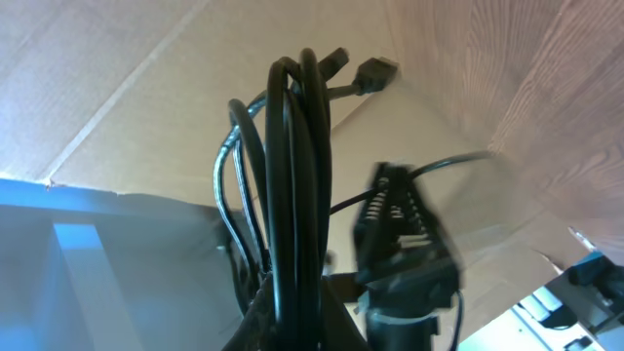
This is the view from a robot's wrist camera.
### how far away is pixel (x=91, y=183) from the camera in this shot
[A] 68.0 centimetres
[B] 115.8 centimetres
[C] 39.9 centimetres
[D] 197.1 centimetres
A

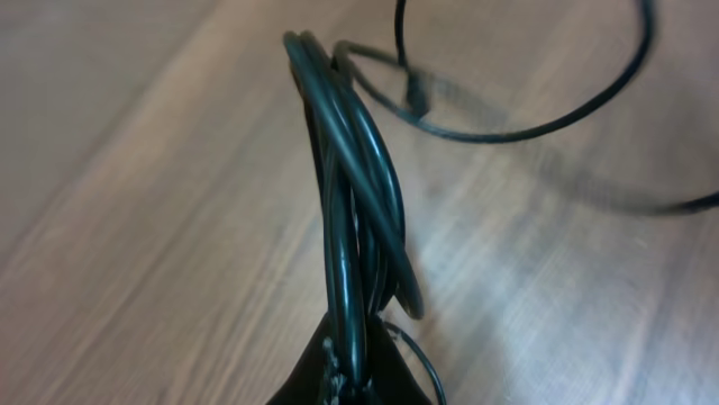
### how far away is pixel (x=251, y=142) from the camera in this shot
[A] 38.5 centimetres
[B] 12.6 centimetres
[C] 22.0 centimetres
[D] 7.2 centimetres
A

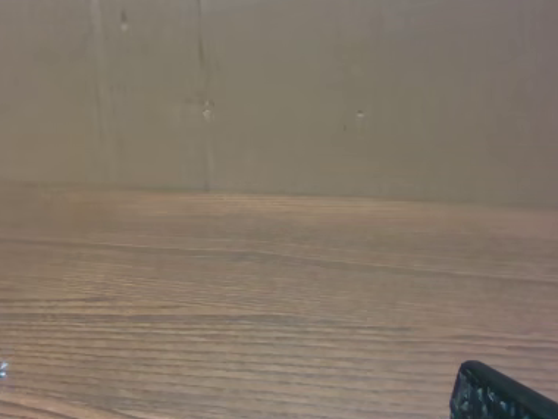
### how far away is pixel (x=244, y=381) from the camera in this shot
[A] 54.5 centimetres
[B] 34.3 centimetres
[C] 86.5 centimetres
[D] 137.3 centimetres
B

